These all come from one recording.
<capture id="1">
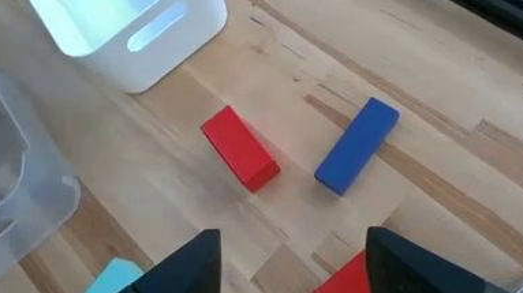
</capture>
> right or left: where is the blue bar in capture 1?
right
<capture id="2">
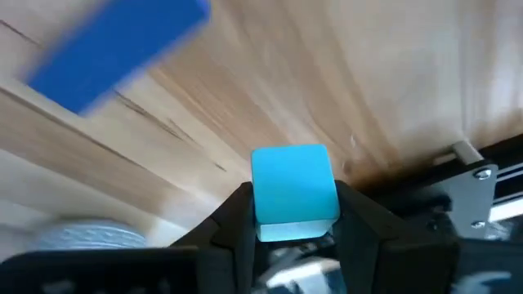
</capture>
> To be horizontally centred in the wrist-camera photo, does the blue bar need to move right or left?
right
